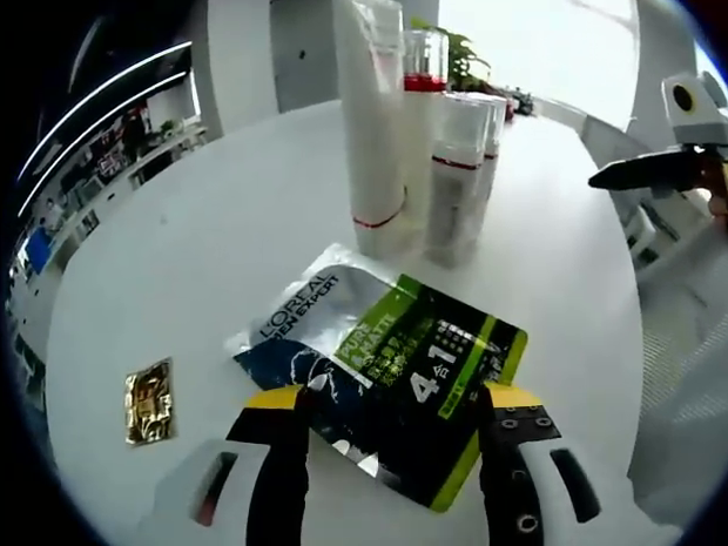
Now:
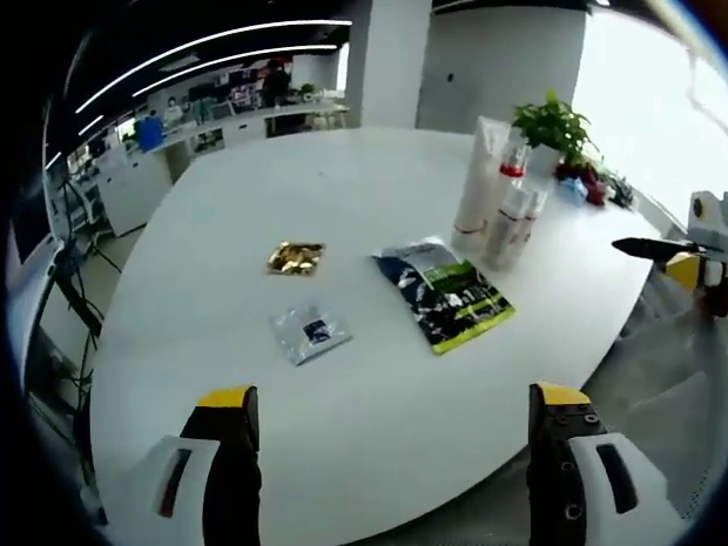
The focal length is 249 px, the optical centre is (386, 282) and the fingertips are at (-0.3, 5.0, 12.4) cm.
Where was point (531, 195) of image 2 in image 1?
[487, 111]
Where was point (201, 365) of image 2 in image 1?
out of view
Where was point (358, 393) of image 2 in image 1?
out of view
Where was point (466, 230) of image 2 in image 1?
[378, 221]
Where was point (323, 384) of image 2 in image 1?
out of view
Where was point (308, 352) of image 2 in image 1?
out of view
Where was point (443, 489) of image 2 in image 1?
out of view
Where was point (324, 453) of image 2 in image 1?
out of view
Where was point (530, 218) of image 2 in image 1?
[491, 157]
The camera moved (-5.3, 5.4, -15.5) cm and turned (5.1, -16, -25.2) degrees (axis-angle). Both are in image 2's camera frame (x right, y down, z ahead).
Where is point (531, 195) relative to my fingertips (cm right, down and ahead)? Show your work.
Match in image 1: (487, 111)
Lens distortion: noticeable, but triangulation still works here
Corrected for the turn = (487, 111) rotated by (-5.1, 16, 25.2) degrees = (646, 192)
Shift in x = 646 − 531 = 115 px
Pixels from centre = 646 − 386 = 260 px
Depth = (focal length × move right − pixels from centre × move ahead) / shift = (249 × (-5.3) − 260 × (-15.5)) / 115 = (-1319.7 − (-4030)) / 115 = 2710.3 / 115 = 23.6 cm
Right of the camera ≈ 16.5 cm
Down from the camera ≈ -9.9 cm
Offset = (right, down, depth) − fingertips = (16.5, -9.9, 23.6) − (-0.3, 5.0, 12.4) = (16.8, -14.9, 11.2) cm
Is that point where the fingertips would close? no
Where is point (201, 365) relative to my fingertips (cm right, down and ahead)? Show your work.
Match in image 1: out of view, so can't triangulate
Depth by eye ≈ 18.1 cm
Right of the camera ≈ -17.9 cm
Down from the camera ≈ 8.1 cm
Offset = (right, down, depth) − fingertips = (-17.9, 8.1, 18.1) − (-0.3, 5.0, 12.4) = (-17.6, 3.1, 5.7) cm
Is that point where the fingertips would close? no
